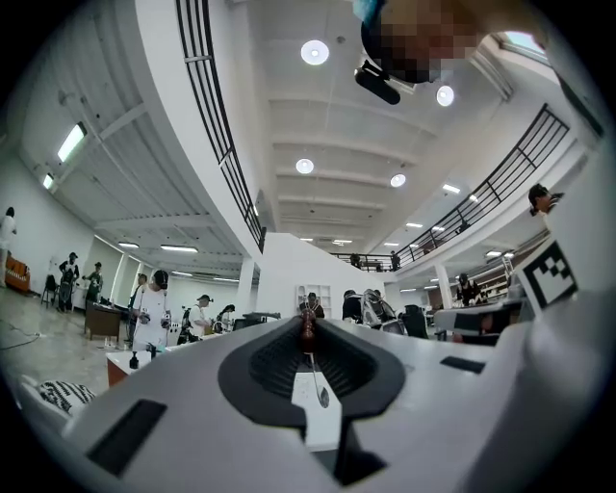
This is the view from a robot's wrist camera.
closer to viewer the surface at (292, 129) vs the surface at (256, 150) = surface at (256, 150)
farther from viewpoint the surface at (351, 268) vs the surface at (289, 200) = surface at (289, 200)
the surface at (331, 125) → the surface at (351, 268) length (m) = 5.04
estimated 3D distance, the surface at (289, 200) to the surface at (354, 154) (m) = 3.85
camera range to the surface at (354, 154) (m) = 5.19
